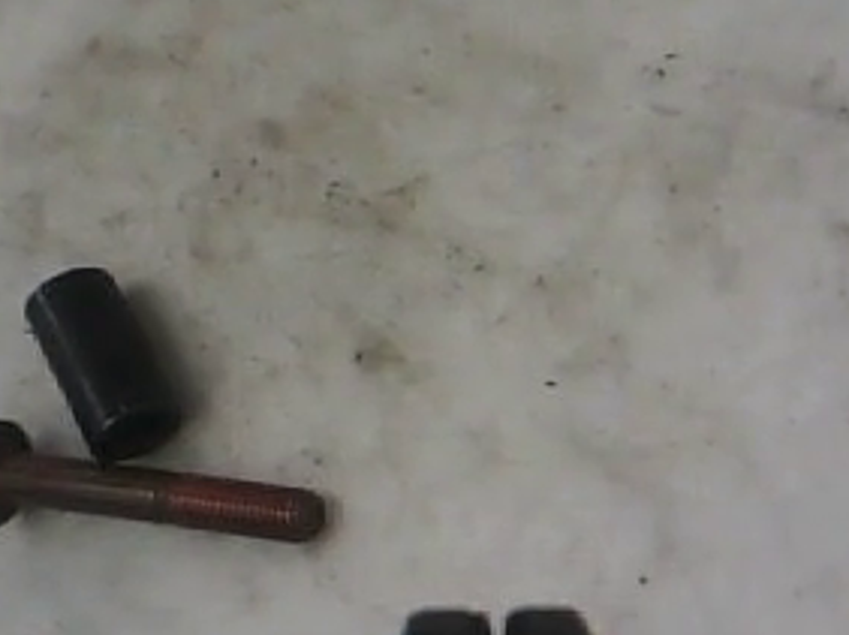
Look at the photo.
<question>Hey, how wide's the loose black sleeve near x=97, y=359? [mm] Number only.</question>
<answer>19</answer>
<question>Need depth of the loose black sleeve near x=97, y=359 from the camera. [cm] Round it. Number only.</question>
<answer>27</answer>
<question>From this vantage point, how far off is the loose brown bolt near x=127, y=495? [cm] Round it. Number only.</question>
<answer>27</answer>
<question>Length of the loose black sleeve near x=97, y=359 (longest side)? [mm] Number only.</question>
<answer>38</answer>
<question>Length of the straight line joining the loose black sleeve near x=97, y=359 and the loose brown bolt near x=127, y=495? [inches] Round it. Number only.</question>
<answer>1</answer>
